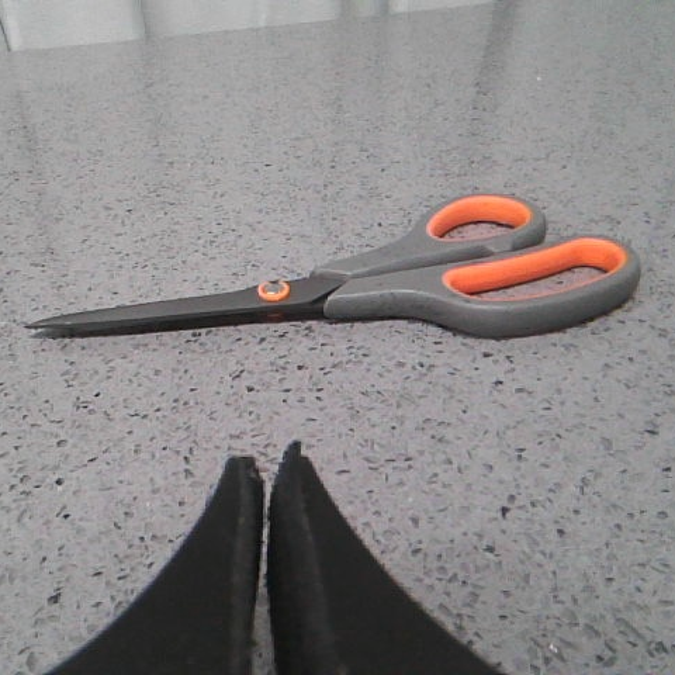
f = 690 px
Q: To center the gripper on the scissors at [380, 281], go left or right?
A: Right
Q: Along the approach vector, what's the offset from the TCP to the scissors at [380, 281] (centimetres)?
A: About 12.2 centimeters
